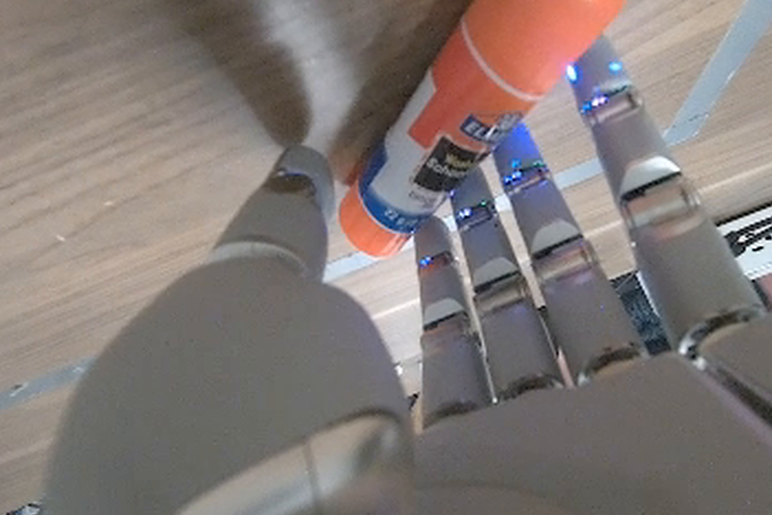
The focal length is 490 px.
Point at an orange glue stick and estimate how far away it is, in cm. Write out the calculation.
Location: (478, 78)
Endpoints: (434, 62), (516, 120)
Apparent size = √((516 − 434)² + (120 − 62)²) = 100 px
True size ≈ 2.5 cm
Distance = focal length × true size ÷ apparent size = 490 × 2.5 ÷ 100 = 12.2 cm
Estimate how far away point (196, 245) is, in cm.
17.7
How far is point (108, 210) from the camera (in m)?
0.14
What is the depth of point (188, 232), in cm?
16.7
